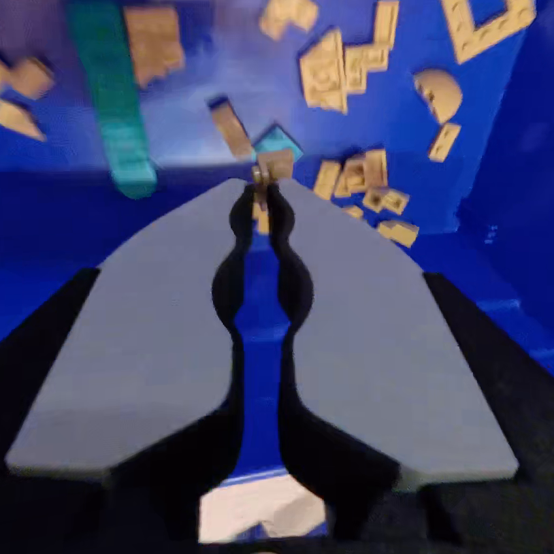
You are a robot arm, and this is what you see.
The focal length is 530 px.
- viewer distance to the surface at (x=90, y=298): 8.8 centimetres
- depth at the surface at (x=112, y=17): 15.4 centimetres
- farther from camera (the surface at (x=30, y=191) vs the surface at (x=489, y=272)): the surface at (x=489, y=272)
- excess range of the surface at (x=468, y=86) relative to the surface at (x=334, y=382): 13.7 centimetres
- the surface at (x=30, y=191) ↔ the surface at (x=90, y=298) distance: 13.0 centimetres
